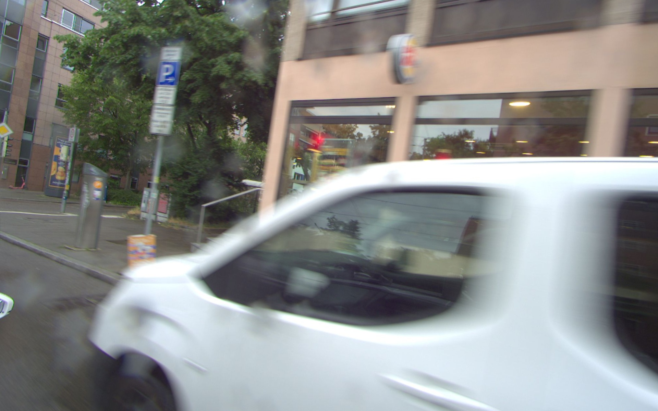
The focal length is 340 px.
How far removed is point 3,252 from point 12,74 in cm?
2931

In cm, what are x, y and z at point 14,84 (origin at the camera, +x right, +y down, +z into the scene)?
(-2481, -985, 2656)

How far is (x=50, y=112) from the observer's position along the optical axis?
28.7 meters

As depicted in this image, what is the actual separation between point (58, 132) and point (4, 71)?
1045cm

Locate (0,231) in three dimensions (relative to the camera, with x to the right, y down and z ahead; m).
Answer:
(-8.09, 0.40, 8.30)

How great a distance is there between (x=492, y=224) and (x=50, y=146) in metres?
37.7

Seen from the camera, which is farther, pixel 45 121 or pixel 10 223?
pixel 45 121

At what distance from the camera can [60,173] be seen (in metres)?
23.9

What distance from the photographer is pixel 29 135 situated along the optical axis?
91.8 feet

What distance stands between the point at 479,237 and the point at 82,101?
1169 inches

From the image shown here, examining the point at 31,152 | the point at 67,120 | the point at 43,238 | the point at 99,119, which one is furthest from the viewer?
the point at 31,152

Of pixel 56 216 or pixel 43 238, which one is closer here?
pixel 43 238

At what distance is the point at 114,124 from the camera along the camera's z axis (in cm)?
2417

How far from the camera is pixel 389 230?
1.38 meters

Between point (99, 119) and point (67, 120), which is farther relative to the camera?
point (67, 120)

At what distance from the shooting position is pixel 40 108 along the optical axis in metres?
28.1

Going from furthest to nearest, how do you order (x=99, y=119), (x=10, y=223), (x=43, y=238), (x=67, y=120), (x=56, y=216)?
(x=67, y=120), (x=99, y=119), (x=56, y=216), (x=10, y=223), (x=43, y=238)

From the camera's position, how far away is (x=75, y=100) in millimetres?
23350

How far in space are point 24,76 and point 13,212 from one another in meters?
21.8

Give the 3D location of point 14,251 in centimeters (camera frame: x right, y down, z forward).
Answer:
(-632, 70, 677)

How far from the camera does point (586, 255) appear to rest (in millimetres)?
1024

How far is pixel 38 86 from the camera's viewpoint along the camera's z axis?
28374mm

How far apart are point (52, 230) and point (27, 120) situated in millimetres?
29896
